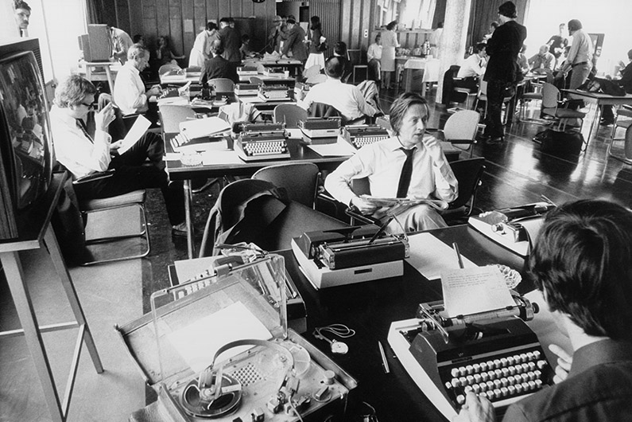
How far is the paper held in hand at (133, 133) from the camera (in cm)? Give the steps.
Opposite edges: (145, 117), (119, 155)
Physical size across the line of sight ≈ 32.1 cm
Size in the image = √((145 − 119)² + (155 − 117)²) = 46 px
Focal length ≈ 490 px
Distance from the camera = focal length × physical size ÷ size in the image = 490 × 32.1 ÷ 46 = 341.9 cm
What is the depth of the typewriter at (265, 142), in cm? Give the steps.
Opposite edges: (233, 144), (287, 144)
Physical size across the line of sight ≈ 37.8 cm
Size in the image = 287 − 233 = 54 px
Distance from the camera = focal length × physical size ÷ size in the image = 490 × 37.8 ÷ 54 = 343.0 cm
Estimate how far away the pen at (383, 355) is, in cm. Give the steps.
Opposite edges: (380, 341), (387, 373)
Physical size across the line of sight ≈ 9.3 cm
Size in the image = √((387 − 380)² + (373 − 341)²) = 33 px
Distance from the camera = focal length × physical size ÷ size in the image = 490 × 9.3 ÷ 33 = 138.1 cm
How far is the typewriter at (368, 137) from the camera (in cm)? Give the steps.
Opposite edges: (349, 142), (385, 128)
Physical size across the line of sight ≈ 30.0 cm
Size in the image = √((385 − 349)² + (142 − 128)²) = 39 px
Distance from the camera = focal length × physical size ÷ size in the image = 490 × 30.0 ÷ 39 = 376.9 cm
